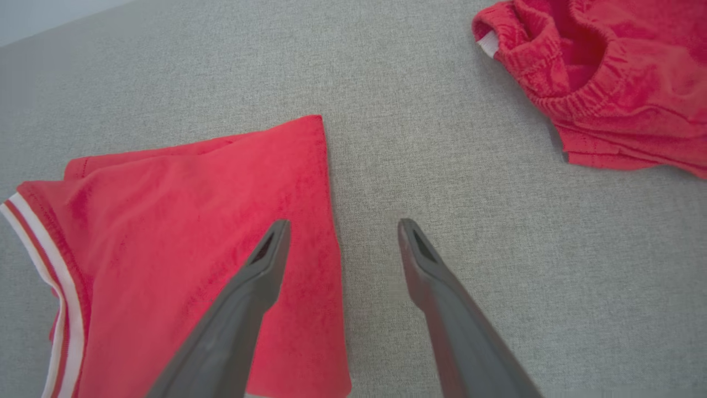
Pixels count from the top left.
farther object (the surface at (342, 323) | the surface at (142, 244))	The surface at (142, 244).
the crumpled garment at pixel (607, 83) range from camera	132 mm.
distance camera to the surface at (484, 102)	185 mm.
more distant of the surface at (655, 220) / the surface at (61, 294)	The surface at (61, 294).
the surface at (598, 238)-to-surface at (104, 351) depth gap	27 mm.
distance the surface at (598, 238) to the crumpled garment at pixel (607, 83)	87 mm.
